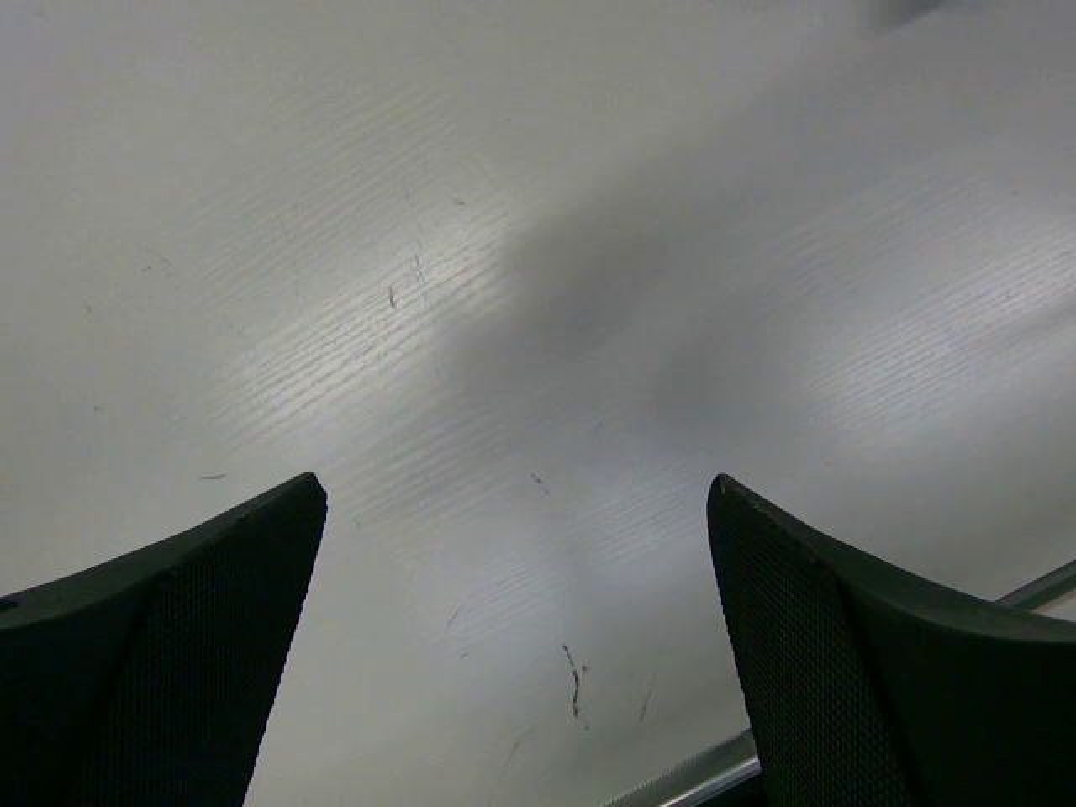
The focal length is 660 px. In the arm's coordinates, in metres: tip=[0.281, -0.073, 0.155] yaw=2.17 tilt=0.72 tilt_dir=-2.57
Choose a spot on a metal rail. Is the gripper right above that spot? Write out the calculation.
Metal rail: pixel (708, 774)
Where the gripper would land: (518, 394)
Error right in the picture ≈ 0.097 m
Error up in the picture ≈ -0.196 m
Picture right, in the arm's axes = (cos(yaw), sin(yaw)) = (cos(2.17), sin(2.17)) = (-0.564, 0.826)
Picture up, in the arm's axes = (-sin(yaw), cos(yaw)) = (-0.826, -0.564)
Move = error right × picture right + error up × picture up = 0.097 × (-0.564, 0.826) + (-0.196) × (-0.826, -0.564) = (0.107, 0.191) m
Goal = tip + move = (0.281, -0.073) + (0.107, 0.191) = (0.388, 0.118) m
Distance to move = √(0.107² + 0.191²) = 0.219 m
Lined up (within 0.02 m)? 0.219 ≥ 0.02, so no
